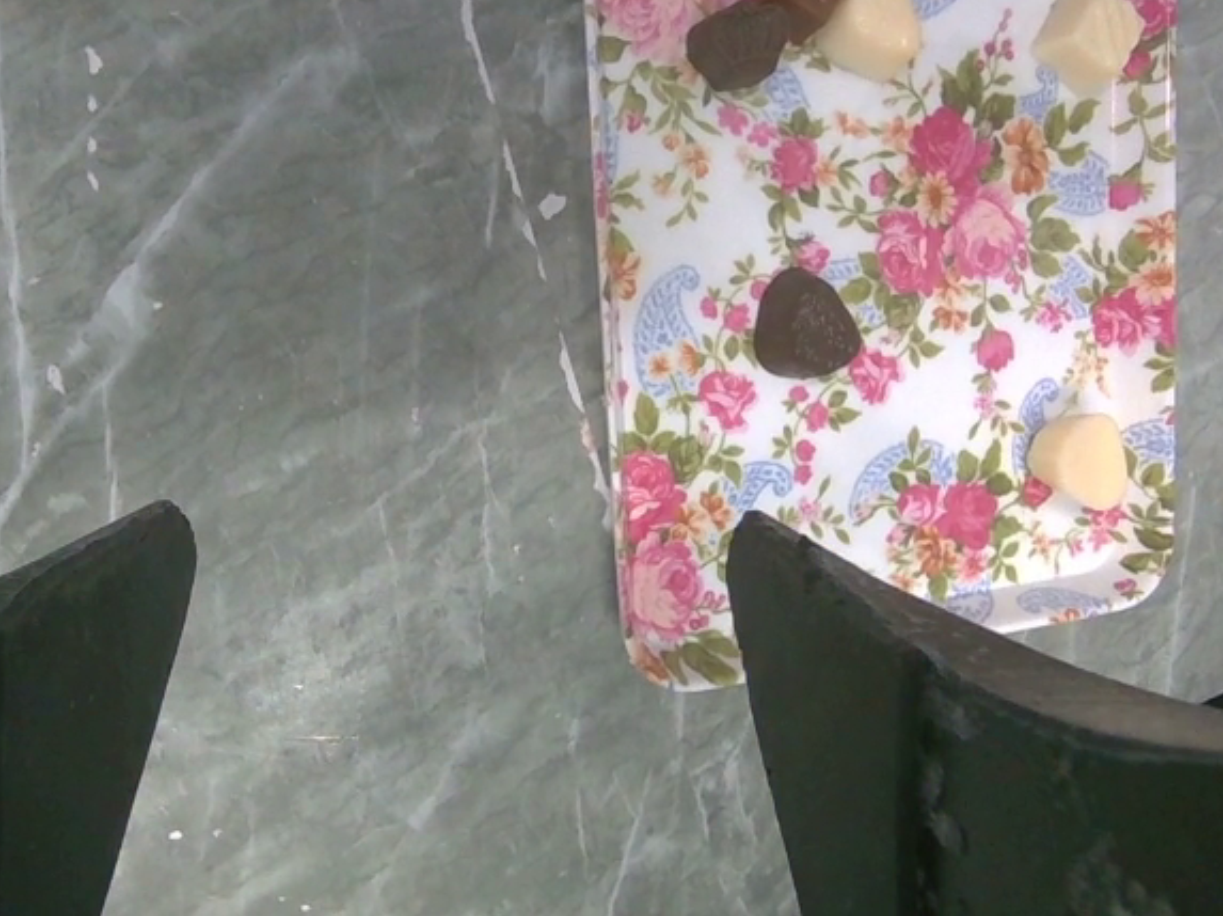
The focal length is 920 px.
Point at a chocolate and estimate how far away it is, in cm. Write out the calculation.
Position in the image: (805, 332)
Endpoints: (769, 282), (829, 373)
Apparent size = sqrt((829 - 769)^2 + (373 - 282)^2) = 109 px
Real size ≈ 3.3 cm
Depth = focal length * real size / apparent size = 920 * 3.3 / 109 = 27.9 cm
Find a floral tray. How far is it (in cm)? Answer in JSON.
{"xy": [963, 188], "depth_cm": 30.6}
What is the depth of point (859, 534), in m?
0.31
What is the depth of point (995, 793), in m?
0.07
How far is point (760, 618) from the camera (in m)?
0.13
